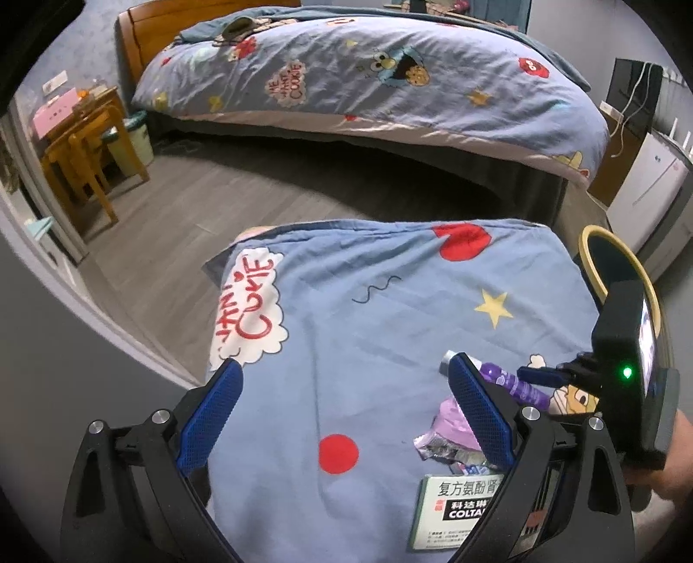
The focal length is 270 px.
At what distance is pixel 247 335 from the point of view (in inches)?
9.72

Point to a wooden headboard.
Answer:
(173,26)

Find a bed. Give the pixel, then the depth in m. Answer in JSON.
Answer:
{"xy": [367, 81], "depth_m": 0.512}

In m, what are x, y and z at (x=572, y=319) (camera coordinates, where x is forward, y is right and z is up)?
(0.267, 0.312, -0.046)

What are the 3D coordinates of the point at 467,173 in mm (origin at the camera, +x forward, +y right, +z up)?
(561, 295, 274)

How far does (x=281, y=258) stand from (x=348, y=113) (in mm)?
501

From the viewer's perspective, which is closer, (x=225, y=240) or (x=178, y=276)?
(x=178, y=276)

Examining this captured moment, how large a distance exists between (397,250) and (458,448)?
8.92 inches

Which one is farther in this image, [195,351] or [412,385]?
[195,351]

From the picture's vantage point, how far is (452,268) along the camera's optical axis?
0.31 meters

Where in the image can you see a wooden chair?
(86,156)

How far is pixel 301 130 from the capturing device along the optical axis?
68.9 cm

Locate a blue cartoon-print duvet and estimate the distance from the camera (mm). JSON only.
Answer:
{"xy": [433, 78], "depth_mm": 440}

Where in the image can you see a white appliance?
(644, 182)

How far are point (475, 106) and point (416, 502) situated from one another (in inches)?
25.65

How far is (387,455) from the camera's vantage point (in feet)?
0.64

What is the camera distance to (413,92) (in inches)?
18.82

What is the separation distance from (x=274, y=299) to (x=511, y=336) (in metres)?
0.27

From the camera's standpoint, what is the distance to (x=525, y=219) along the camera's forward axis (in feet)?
1.78

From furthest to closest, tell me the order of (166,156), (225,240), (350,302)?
(166,156) → (225,240) → (350,302)

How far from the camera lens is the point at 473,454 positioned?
0.598 feet

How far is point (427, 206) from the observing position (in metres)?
0.74
